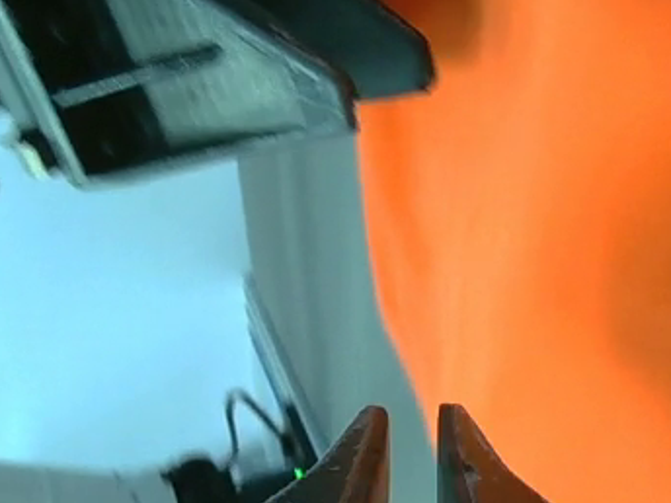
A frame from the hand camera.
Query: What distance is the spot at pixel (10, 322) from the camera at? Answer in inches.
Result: 34.3 in
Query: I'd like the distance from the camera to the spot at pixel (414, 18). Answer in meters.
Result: 0.206 m
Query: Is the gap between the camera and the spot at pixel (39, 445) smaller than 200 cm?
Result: yes
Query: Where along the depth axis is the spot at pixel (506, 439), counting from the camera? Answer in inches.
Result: 8.2 in
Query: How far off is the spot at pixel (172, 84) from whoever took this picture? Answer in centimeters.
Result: 19.9 cm
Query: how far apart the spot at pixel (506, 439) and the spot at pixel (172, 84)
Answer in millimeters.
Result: 129 mm
